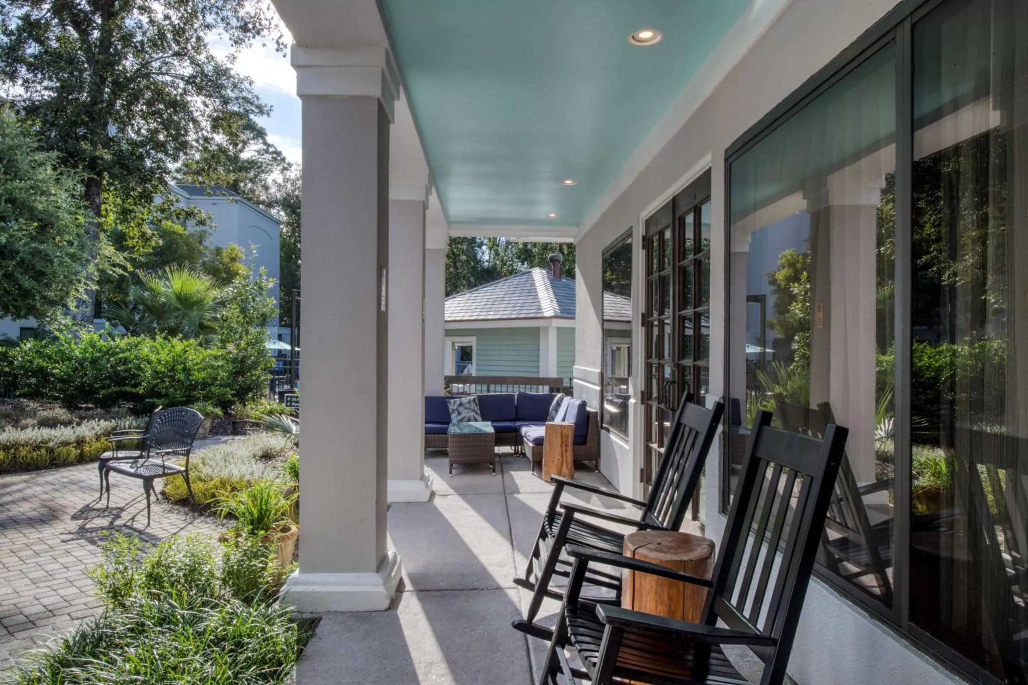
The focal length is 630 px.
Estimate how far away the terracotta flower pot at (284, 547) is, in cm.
362.1
